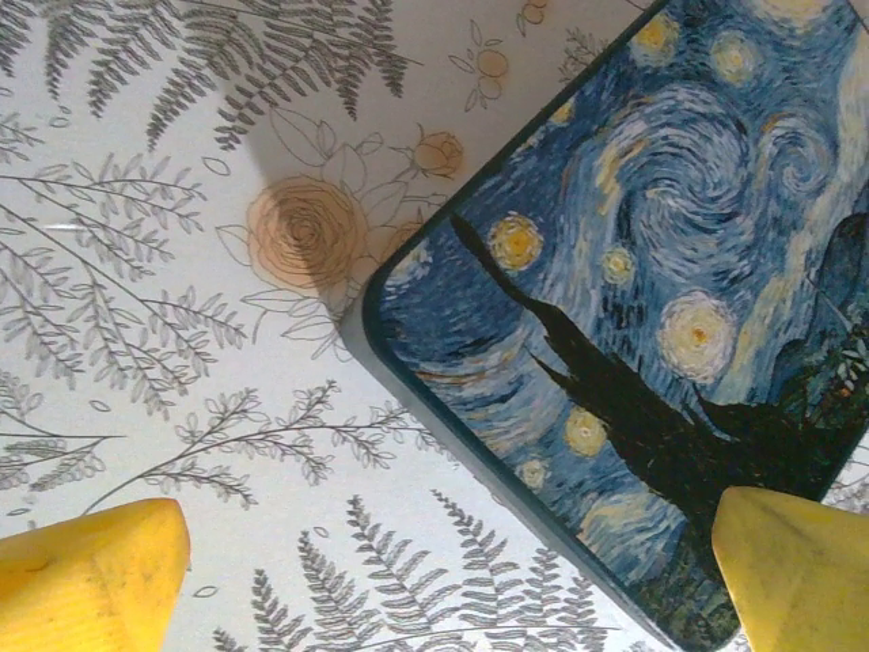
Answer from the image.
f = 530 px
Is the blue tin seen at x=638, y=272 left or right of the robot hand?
right
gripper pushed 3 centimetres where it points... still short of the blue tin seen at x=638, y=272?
yes
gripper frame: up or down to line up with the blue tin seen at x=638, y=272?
up
